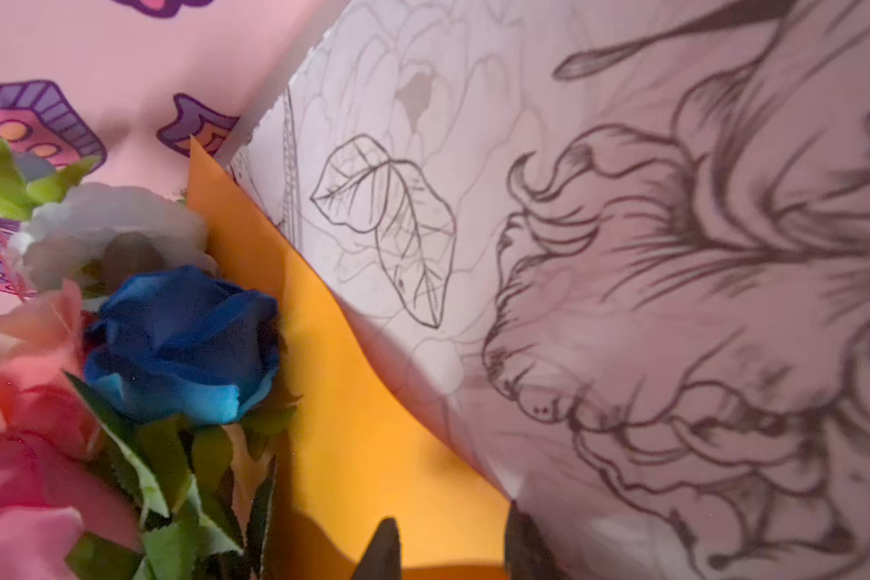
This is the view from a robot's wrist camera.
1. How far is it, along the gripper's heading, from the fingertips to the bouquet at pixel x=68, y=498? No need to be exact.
Counting only the direction the gripper points, the bouquet at pixel x=68, y=498 is ahead of the jaw tips by 3cm.
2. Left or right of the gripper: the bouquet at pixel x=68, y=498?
Aligning the TCP with the bouquet at pixel x=68, y=498 requires a shift to the left.
